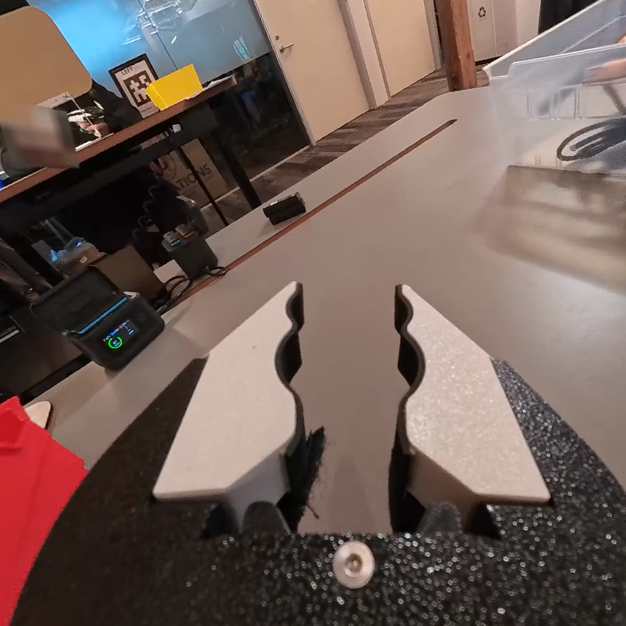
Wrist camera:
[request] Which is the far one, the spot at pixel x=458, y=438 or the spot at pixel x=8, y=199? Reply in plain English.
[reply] It would be the spot at pixel x=8, y=199.
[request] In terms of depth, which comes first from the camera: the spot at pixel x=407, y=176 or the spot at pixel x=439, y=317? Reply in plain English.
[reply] The spot at pixel x=439, y=317.
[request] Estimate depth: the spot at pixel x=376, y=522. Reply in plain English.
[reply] About 16.7 cm.
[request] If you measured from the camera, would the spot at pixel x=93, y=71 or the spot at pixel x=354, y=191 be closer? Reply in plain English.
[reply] The spot at pixel x=354, y=191 is nearer the lens.
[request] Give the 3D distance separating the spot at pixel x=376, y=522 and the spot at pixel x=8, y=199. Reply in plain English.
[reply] Estimated: 172.2 cm.
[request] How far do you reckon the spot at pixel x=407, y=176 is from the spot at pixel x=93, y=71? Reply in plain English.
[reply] I'd say 368.6 cm.
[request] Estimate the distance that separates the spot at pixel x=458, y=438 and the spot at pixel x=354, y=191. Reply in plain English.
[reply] My estimate is 49.2 cm.
